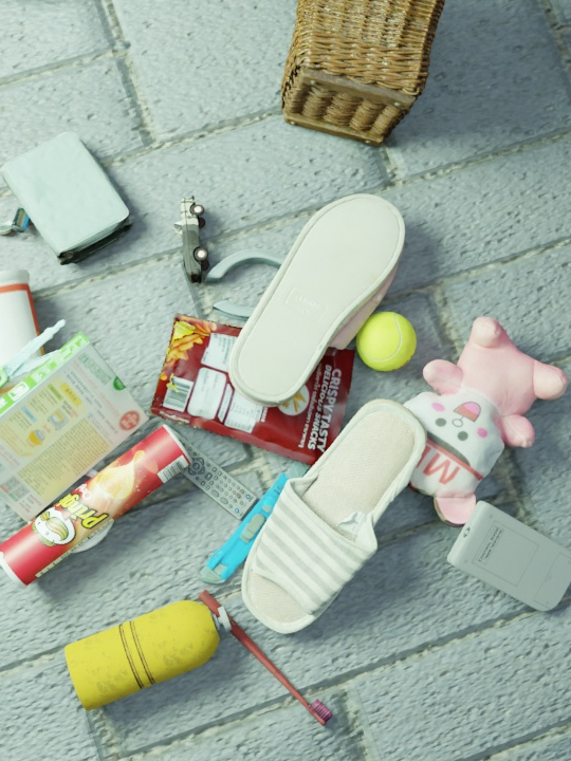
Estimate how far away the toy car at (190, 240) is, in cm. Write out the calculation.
Opposite edges: (188, 197), (195, 283)
True span across the line of sight ≈ 9.6 cm
Span in the image = √((195 - 188)² + (283 - 197)²) = 86 px
Focal length ≈ 970 px
Distance = focal length × true span / span in the image = 970 × 9.6 / 86 = 108.3 cm
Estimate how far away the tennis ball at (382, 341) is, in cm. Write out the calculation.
Opposite edges: (355, 341), (417, 341)
True span across the line of sight ≈ 6.8 cm
Span in the image = 417 - 355 = 62 px
Distance = focal length × true span / span in the image = 970 × 6.8 / 62 = 106.4 cm
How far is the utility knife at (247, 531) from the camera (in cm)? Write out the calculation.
Opposite edges: (304, 465), (205, 583)
True span across the line of sight ≈ 16.6 cm
Span in the image = √((304 - 205)² + (583 - 465)²) = 154 px
Distance = focal length × true span / span in the image = 970 × 16.6 / 154 = 104.6 cm
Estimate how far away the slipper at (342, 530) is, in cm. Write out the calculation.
Opposite edges: (416, 418), (248, 610)
True span across the line of sight ≈ 26.4 cm
Span in the image = √((416 - 248)² + (610 - 418)²) = 255 px
Distance = focal length × true span / span in the image = 970 × 26.4 / 255 = 100.4 cm
